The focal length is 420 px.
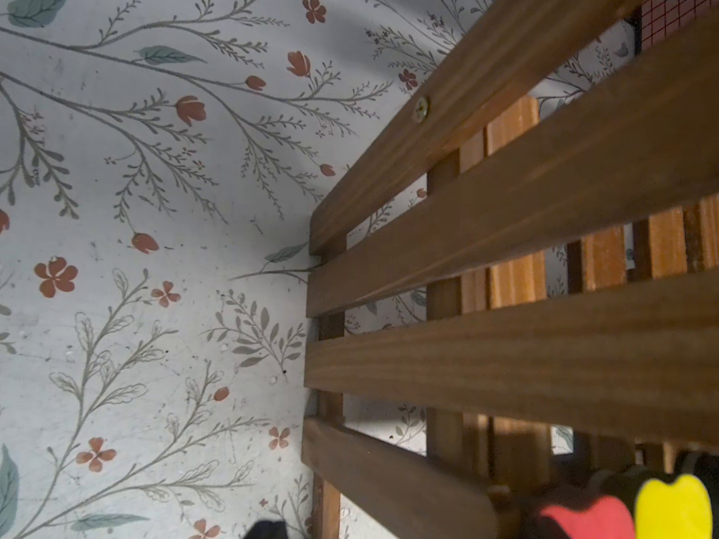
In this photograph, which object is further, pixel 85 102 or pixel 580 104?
pixel 85 102

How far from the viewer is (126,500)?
20.1 centimetres

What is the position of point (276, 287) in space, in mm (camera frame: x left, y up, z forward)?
(46, -11, 247)

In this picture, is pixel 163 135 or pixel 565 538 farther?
pixel 163 135

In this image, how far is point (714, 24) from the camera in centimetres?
5.8

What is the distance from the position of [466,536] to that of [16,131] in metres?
0.248

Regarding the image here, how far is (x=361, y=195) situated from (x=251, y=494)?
15.5cm

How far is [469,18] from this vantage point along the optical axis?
346mm

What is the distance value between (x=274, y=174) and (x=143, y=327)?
4.15 inches

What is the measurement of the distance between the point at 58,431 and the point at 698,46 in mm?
249

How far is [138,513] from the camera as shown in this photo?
202 millimetres

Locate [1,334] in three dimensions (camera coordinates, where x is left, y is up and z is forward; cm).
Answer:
(15.4, -2.7, 19.7)

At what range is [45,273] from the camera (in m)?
0.208

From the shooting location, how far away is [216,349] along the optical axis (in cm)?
22.9

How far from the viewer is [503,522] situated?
0.286 feet

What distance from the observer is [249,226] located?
0.247 metres

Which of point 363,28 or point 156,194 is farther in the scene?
point 363,28

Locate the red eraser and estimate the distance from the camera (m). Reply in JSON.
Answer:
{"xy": [595, 537], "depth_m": 0.096}
